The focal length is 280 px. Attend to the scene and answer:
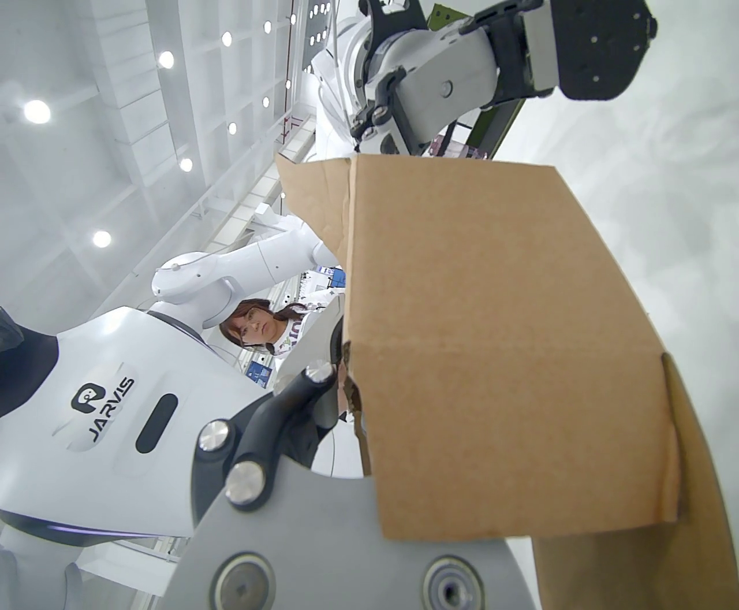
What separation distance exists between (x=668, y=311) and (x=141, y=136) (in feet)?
17.850

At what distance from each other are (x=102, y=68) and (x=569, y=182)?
5169 mm

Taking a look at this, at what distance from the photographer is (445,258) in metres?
0.078

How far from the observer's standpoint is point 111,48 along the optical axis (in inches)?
117.48

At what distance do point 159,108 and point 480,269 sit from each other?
554.4cm

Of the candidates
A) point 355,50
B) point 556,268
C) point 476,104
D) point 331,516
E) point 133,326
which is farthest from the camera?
point 133,326

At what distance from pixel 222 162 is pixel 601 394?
5981 mm

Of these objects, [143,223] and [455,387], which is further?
[143,223]

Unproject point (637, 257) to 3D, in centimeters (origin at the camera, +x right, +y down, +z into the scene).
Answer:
(21.3, -2.2, 20.5)

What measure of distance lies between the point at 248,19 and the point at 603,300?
632.2 centimetres

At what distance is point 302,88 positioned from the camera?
5.613 metres

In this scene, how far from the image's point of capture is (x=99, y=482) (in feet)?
0.844

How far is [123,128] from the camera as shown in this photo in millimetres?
3487

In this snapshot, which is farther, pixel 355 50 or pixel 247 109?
pixel 247 109

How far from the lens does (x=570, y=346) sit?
6.5 centimetres

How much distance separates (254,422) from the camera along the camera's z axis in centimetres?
6.9

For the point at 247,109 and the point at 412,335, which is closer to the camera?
the point at 412,335

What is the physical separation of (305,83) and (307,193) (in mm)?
6949

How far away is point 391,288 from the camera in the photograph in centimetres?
7.1

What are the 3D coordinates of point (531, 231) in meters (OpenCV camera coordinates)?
(0.051, -0.017, 0.086)

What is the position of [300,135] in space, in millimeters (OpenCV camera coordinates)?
(-1512, -3343, 6048)

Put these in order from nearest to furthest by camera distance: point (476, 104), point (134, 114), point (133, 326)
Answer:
point (476, 104), point (133, 326), point (134, 114)

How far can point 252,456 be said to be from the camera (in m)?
0.061
